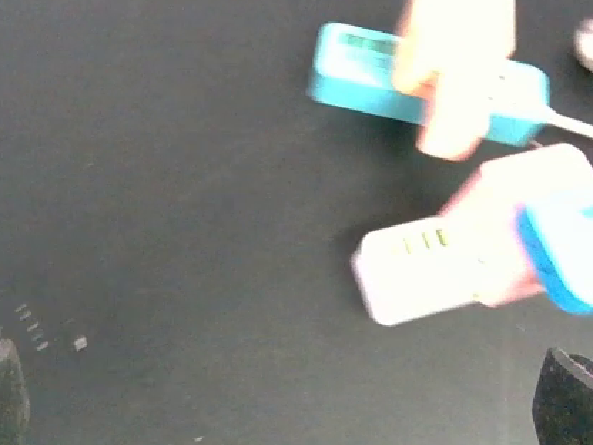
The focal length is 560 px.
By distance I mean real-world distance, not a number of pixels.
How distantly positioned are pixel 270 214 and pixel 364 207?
0.06 meters

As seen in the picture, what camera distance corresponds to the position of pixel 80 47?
395 mm

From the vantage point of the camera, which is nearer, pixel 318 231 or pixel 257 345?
pixel 257 345

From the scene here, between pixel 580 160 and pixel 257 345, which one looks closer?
pixel 580 160

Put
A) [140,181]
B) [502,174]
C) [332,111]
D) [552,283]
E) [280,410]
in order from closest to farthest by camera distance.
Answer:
[552,283] → [502,174] → [280,410] → [140,181] → [332,111]

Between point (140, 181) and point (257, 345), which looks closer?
point (257, 345)

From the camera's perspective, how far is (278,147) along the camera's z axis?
38.1 centimetres

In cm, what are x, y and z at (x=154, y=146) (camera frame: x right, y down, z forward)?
(-9.5, -5.1, 37.0)

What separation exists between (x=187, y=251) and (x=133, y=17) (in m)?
0.19

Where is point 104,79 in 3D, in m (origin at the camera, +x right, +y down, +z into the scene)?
(-0.136, -0.102, 0.387)

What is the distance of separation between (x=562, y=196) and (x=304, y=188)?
161mm

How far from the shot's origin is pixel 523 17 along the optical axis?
45.7 centimetres

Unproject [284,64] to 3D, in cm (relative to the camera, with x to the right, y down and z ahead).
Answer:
(-0.9, -11.7, 41.0)

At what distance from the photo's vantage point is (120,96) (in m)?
0.38

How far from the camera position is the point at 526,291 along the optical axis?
0.30m

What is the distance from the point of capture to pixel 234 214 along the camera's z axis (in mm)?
357

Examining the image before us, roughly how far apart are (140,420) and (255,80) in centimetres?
23.7

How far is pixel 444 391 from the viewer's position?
329mm

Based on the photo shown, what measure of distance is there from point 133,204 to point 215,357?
10.9 cm

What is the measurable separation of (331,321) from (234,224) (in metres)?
0.09

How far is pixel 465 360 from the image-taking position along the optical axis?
1.109ft

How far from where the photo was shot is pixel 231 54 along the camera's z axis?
0.41 metres

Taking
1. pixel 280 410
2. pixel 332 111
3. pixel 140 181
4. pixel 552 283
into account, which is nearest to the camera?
pixel 552 283
